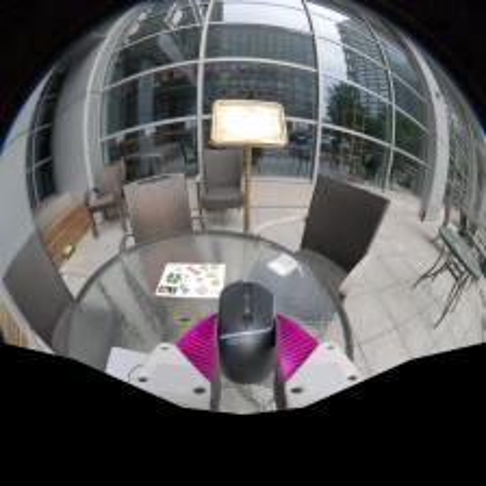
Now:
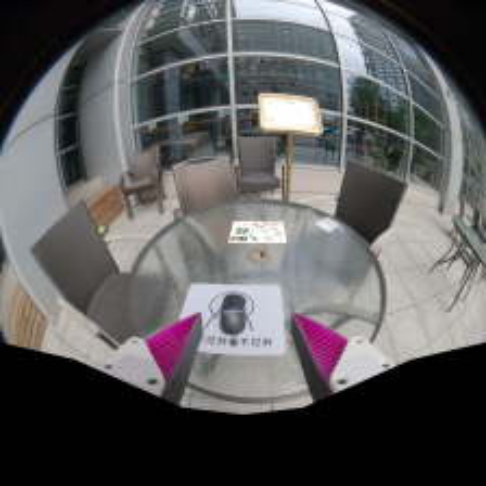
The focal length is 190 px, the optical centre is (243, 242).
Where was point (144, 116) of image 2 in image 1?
[113, 127]
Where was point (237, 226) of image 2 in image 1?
[169, 271]
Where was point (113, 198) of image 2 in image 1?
[80, 215]
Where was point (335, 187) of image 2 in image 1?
[306, 202]
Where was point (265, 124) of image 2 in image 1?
[218, 136]
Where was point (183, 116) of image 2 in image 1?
[150, 127]
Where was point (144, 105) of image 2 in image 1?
[114, 116]
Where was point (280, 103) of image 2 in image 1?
[239, 110]
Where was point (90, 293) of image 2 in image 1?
[51, 324]
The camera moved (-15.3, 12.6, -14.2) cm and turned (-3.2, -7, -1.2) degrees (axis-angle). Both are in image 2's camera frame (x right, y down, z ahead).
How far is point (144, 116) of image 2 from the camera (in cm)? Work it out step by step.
Same point in image 1: (113, 127)
Lens distortion: too large to triangulate
Depth ≈ 245.9 cm
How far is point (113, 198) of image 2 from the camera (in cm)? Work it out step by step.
Same point in image 1: (80, 215)
Lens distortion: too large to triangulate
Depth ≈ 262.4 cm
